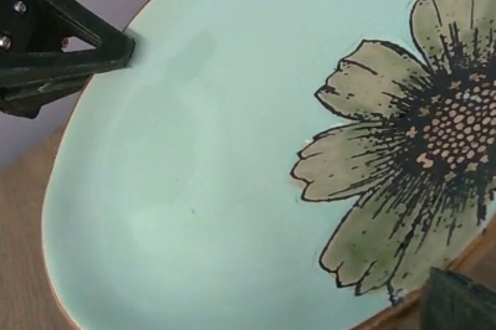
### Determine the left-right offset of the plate at (234, 139) from the fingertips. Report lengths in meters.
0.016 metres to the right.

### How far in front of the end effector tip, along its axis, is the plate at (234, 139)?
A) 0.344 metres
B) 0.102 metres
C) 0.187 metres
D) 0.632 metres
B)

